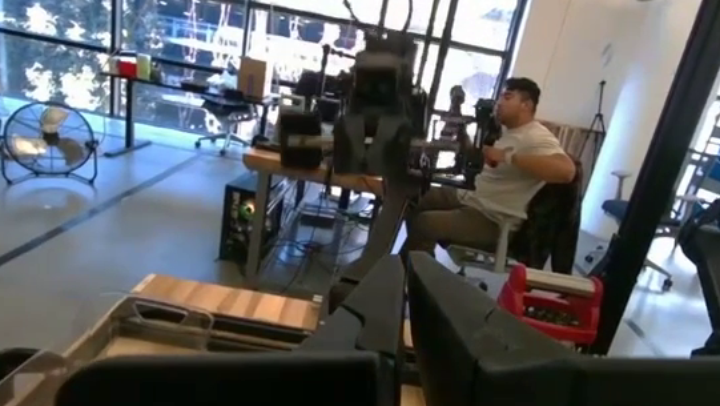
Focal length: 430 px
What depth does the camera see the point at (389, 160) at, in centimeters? 41.1
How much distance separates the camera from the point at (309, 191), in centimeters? 332.3
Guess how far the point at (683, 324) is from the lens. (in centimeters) 281.9
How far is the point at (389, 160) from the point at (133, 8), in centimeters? 478.9
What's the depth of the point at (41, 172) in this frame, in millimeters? 3162
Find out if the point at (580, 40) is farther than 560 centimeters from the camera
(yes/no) no
